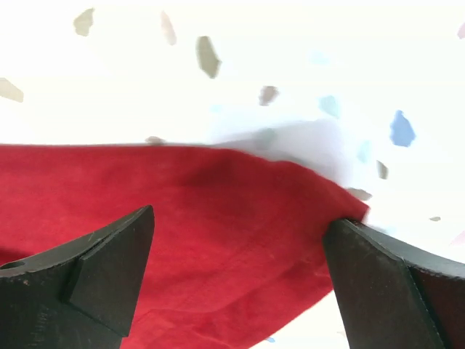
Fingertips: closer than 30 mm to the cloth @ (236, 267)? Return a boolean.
False

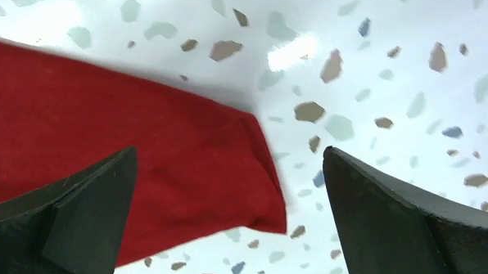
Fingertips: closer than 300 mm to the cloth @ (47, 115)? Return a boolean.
True

